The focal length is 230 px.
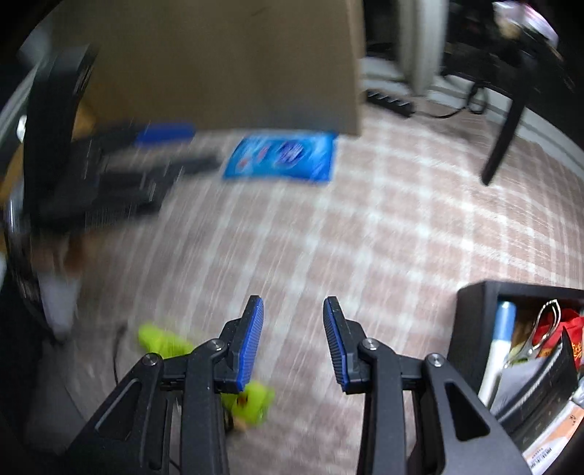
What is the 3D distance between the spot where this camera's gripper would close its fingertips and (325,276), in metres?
0.062

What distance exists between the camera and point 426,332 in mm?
149

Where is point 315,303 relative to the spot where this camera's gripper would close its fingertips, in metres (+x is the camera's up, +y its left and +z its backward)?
(-0.013, -0.017, -0.050)

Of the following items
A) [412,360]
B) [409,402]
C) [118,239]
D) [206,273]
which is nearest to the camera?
[412,360]

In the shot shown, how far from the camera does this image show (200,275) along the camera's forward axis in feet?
0.698

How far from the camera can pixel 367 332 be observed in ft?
0.532

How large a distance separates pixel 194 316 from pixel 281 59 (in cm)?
26.4

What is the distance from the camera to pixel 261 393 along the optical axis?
0.520ft

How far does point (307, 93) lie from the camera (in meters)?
0.188

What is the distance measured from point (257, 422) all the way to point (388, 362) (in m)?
0.165

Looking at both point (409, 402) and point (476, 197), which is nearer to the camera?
point (409, 402)

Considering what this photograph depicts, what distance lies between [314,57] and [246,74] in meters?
0.075

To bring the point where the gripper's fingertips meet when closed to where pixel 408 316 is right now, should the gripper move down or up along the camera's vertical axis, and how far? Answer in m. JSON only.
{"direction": "down", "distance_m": 0.023}

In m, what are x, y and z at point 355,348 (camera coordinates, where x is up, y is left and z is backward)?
(-0.040, -0.023, -0.075)

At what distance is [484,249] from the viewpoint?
0.153 m

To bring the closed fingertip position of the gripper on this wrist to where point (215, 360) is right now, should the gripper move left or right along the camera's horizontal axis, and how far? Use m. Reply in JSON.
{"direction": "left", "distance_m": 0.029}

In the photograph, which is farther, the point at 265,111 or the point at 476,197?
the point at 265,111

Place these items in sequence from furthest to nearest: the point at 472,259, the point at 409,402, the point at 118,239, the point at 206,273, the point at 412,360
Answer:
1. the point at 118,239
2. the point at 206,273
3. the point at 472,259
4. the point at 409,402
5. the point at 412,360

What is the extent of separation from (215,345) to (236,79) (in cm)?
24.3

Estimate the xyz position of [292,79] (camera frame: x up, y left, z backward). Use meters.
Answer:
(0.158, 0.000, -0.177)

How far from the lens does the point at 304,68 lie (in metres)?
0.163

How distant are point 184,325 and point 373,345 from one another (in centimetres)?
19.6

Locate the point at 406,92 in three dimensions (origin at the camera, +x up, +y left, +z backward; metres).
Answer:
(0.203, -0.153, -0.225)

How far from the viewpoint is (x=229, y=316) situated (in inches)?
7.60

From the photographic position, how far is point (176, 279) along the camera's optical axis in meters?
0.218

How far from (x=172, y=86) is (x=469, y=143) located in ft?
1.224

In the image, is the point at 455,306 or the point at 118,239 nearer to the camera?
the point at 455,306
